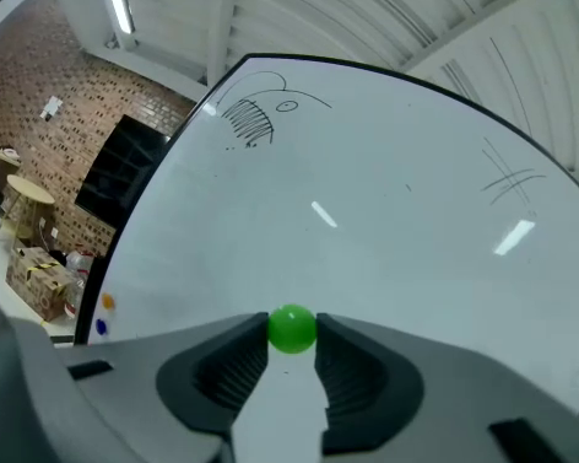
| front-most of the small round green magnet near 293,327, the spot at pixel 245,105 | the small round green magnet near 293,327 |
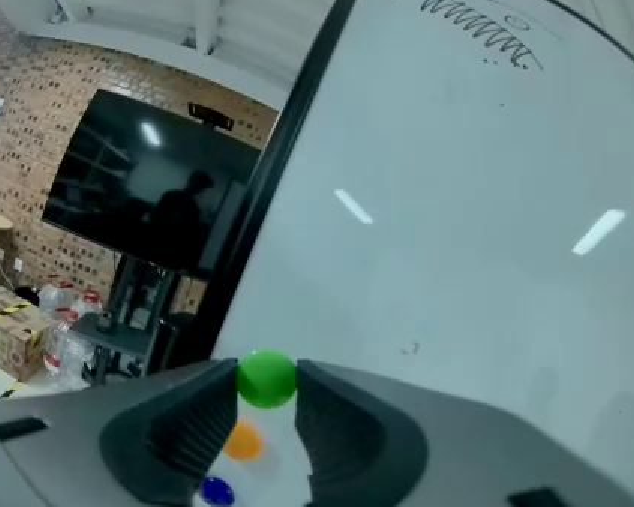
| front-most of the spot at pixel 245,41, the orange magnet near 243,441 | the orange magnet near 243,441 |
